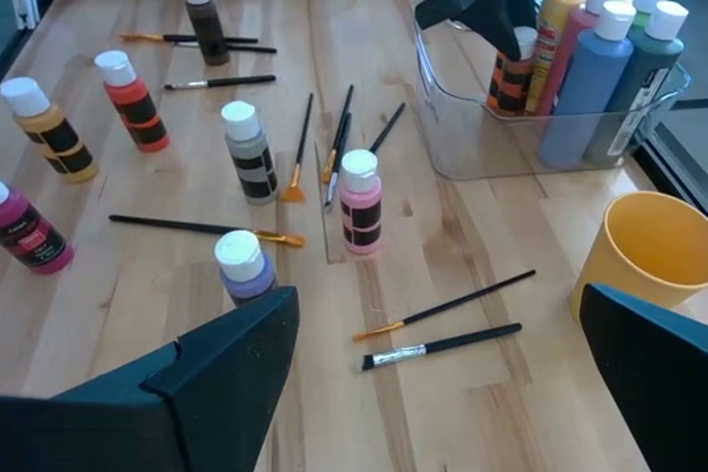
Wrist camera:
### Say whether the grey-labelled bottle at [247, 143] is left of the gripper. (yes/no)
yes

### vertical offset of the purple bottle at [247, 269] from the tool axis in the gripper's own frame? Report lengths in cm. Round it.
down by 6

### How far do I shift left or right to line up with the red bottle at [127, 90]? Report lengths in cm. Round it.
left by 28

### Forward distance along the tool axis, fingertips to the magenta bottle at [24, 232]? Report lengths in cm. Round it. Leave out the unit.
21

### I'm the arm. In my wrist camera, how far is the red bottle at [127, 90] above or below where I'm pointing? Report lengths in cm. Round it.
up by 4

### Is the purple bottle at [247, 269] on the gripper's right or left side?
left

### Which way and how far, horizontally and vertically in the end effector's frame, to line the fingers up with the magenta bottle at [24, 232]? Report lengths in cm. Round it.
left by 30; down by 6

